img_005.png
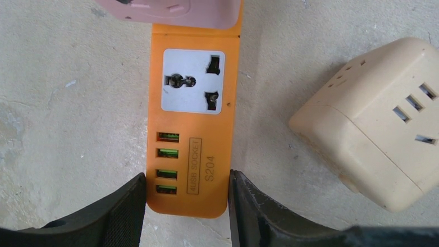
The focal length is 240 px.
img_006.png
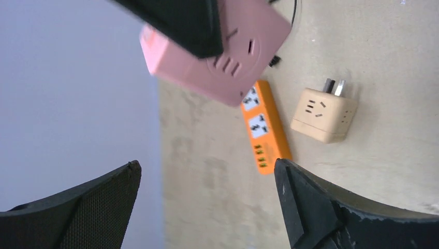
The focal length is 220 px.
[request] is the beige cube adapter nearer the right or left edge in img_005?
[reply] right
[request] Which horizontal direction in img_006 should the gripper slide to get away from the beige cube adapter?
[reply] left
